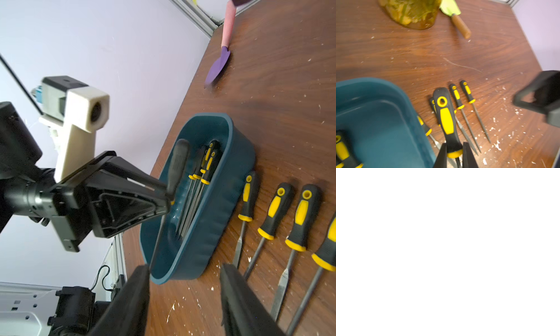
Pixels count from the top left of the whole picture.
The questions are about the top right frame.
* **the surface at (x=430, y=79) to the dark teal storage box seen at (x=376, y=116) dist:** 12.2 cm.
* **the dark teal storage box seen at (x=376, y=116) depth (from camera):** 16.7 cm.
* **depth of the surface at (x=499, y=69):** 35.8 cm.
